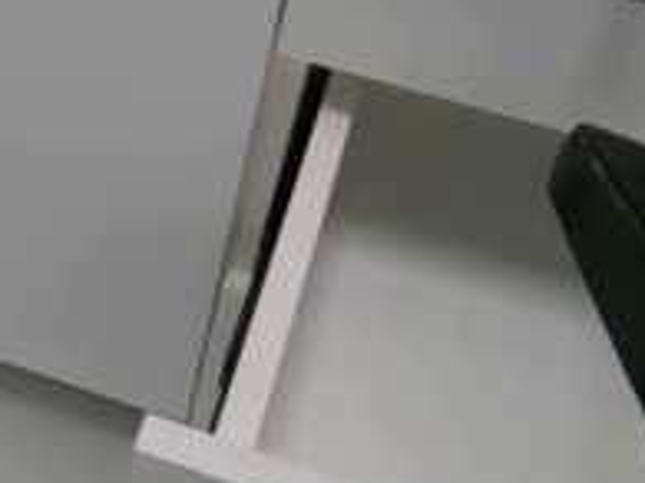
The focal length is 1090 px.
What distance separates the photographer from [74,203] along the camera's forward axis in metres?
0.684

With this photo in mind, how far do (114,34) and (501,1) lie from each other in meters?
0.196

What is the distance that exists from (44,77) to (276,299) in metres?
0.194

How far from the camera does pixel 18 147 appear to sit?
65.1 centimetres

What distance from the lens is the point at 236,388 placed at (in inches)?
20.02

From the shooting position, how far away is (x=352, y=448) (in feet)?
2.107

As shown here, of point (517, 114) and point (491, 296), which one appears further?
point (491, 296)

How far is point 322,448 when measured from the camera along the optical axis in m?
0.638

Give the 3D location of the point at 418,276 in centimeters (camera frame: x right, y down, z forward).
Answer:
(5.7, 2.2, 71.6)

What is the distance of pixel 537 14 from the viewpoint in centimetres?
51.7

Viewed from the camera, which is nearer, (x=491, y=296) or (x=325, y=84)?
(x=325, y=84)

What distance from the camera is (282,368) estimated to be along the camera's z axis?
661mm

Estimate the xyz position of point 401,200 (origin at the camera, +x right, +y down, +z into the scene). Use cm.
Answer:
(4.8, -2.8, 74.5)

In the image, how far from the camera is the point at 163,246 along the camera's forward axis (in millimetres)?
700

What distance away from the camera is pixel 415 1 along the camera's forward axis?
0.521m

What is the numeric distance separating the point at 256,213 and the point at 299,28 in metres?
0.151

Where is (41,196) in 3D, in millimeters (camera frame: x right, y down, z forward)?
(-184, -30, 685)

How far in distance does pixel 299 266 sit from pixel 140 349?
291 millimetres

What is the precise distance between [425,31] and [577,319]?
0.260 meters

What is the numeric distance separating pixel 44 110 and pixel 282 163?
0.145m
